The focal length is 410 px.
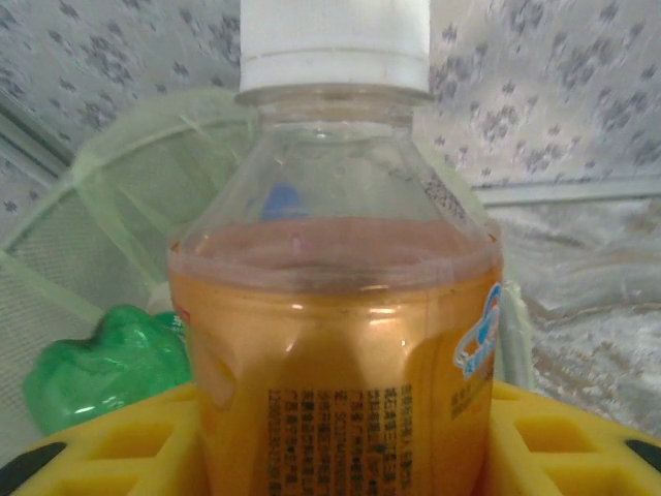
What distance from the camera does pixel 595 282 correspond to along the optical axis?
0.423m

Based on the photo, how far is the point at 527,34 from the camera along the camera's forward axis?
318mm

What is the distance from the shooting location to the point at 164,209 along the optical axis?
0.261 m

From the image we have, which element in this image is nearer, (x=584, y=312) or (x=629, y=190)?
(x=584, y=312)

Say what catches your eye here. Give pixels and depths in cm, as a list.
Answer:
- crumpled green bottle [104,366]: 16.1 cm
- orange-drink bottle [336,342]: 5.2 cm

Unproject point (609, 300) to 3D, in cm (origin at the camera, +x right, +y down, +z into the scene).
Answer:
(28.2, 5.3, 41.2)

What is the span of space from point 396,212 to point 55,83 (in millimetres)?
436

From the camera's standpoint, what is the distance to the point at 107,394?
0.525 ft

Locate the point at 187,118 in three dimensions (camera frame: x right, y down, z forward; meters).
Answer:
(-0.080, -0.071, 0.219)

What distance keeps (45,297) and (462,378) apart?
24.8cm

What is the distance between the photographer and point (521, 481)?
0.053 meters

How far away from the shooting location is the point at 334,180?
6.6 cm

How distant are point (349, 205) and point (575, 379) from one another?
419 millimetres

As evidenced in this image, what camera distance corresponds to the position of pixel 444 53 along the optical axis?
335 mm

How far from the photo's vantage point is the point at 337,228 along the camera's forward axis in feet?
0.199

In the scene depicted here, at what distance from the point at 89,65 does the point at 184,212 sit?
19.9 centimetres

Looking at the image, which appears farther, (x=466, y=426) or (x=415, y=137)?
(x=415, y=137)

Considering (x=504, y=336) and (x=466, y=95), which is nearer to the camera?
(x=504, y=336)
